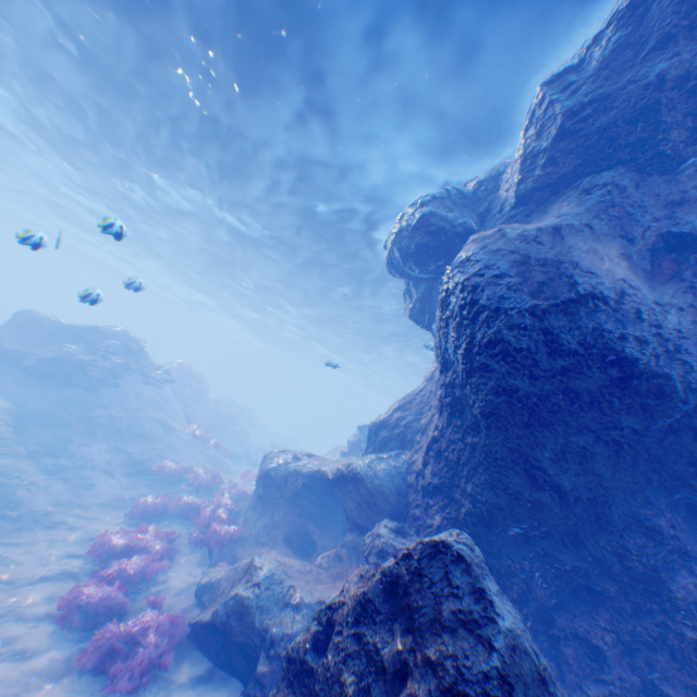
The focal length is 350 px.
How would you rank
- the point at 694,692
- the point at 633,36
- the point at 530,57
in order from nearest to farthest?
the point at 694,692
the point at 633,36
the point at 530,57

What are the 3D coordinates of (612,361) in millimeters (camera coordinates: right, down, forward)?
(3650, 173, 4816)

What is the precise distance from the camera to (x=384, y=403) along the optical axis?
68062mm

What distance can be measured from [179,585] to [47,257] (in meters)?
80.7

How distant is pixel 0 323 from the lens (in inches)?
1773

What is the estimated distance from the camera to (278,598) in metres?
6.46

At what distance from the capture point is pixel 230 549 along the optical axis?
10.4 metres

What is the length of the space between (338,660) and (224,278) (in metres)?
31.7

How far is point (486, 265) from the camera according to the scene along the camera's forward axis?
18.9ft

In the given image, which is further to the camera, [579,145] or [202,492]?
[202,492]

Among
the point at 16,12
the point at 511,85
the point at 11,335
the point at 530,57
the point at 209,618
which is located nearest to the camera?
the point at 209,618

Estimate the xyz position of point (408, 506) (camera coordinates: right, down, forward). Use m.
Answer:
(1.33, 3.49, 7.68)

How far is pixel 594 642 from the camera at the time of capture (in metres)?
5.42

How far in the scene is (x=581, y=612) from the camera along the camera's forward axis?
5.63 m

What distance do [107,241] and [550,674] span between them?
4482cm

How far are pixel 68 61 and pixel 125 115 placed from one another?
223 cm

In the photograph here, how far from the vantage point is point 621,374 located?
15.7ft

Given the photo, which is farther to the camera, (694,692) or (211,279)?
(211,279)

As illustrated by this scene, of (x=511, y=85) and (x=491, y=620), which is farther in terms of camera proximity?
(x=511, y=85)

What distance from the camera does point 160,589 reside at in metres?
8.52

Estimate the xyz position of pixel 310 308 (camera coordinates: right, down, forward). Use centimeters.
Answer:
(-323, -342, 2995)

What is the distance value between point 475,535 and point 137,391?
19.1 m

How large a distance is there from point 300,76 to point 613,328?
10360 mm
